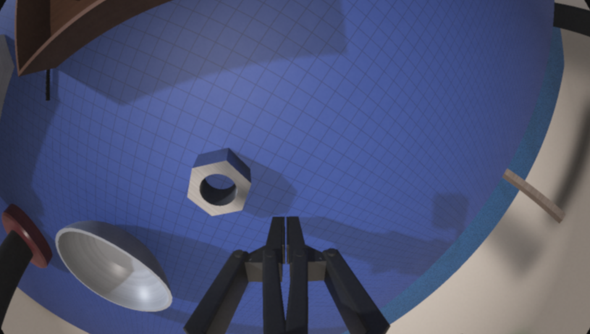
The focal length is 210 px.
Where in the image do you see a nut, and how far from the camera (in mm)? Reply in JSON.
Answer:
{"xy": [215, 195], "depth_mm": 116}

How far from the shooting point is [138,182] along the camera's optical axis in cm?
10.8

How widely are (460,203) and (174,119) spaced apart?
0.31 meters

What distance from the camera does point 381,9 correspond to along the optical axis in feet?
0.30

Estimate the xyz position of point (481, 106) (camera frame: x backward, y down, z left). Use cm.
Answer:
(-14.3, -6.0, -18.5)

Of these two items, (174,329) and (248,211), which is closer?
(248,211)

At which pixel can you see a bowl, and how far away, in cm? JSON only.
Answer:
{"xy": [114, 265], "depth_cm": 12.9}

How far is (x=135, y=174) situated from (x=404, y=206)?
21.8 centimetres

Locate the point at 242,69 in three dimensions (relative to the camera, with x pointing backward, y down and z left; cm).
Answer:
(-9.5, -4.9, 2.6)

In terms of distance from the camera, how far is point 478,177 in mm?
196

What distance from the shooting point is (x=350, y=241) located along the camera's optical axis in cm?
17.8

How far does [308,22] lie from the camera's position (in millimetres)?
90

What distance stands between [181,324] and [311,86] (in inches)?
13.44

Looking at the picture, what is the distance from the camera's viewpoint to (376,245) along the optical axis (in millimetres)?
194

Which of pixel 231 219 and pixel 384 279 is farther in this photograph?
pixel 384 279

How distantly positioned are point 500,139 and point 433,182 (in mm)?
145

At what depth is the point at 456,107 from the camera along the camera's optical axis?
13.6 cm

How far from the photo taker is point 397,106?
0.12 metres
